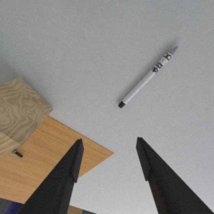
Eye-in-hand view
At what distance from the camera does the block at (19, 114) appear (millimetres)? The camera is 113 millimetres from the block at (19, 114).
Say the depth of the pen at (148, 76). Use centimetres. Around 12.4 centimetres.
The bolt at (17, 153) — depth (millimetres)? Depth: 209 millimetres.
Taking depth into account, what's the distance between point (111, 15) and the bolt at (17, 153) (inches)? I get 11.1 inches.
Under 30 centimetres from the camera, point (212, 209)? No.
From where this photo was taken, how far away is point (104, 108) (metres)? I'd estimate 0.157 metres.
